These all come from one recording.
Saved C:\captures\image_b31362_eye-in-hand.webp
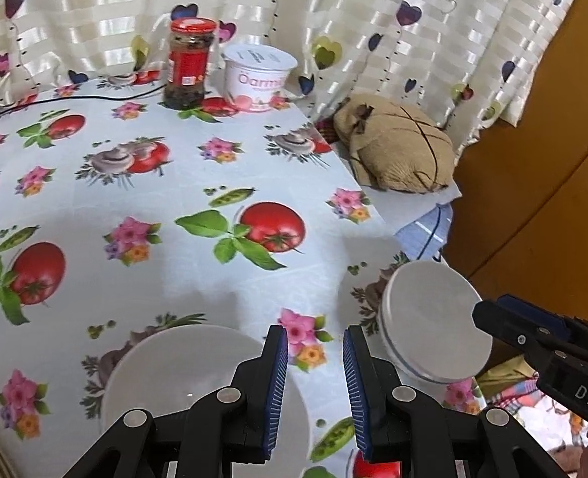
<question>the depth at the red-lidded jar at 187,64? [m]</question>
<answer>0.360</answer>
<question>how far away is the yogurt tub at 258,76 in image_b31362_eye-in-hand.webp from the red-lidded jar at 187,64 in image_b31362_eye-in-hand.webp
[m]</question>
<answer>0.103</answer>
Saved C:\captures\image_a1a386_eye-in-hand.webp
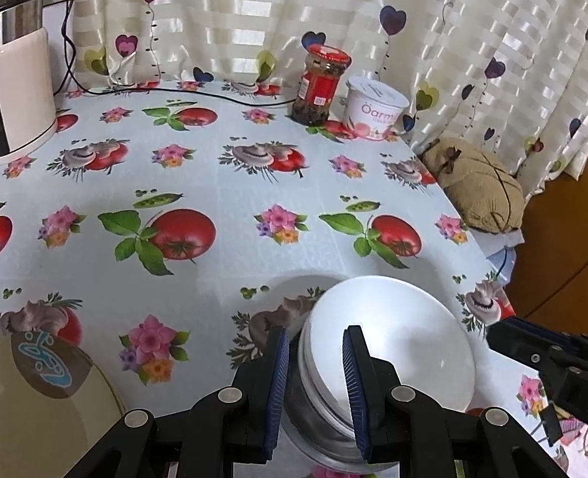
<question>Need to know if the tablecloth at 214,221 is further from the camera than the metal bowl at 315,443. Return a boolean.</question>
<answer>True</answer>
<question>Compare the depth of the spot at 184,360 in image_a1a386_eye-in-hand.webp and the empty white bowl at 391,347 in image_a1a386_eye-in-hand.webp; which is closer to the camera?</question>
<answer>empty white bowl at 391,347 in image_a1a386_eye-in-hand.webp</answer>
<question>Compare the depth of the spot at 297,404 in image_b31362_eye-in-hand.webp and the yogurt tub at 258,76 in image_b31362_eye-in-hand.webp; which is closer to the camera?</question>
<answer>spot at 297,404 in image_b31362_eye-in-hand.webp</answer>
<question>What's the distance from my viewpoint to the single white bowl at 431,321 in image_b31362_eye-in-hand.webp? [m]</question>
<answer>0.219</answer>
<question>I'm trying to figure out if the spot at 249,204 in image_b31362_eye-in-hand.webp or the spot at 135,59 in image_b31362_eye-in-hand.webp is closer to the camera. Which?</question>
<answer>spot at 249,204 in image_b31362_eye-in-hand.webp</answer>
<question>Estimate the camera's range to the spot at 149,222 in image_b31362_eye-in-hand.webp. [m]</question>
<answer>0.280</answer>
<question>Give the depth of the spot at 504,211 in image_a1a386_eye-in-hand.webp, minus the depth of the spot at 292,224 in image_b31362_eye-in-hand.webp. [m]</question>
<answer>0.271</answer>
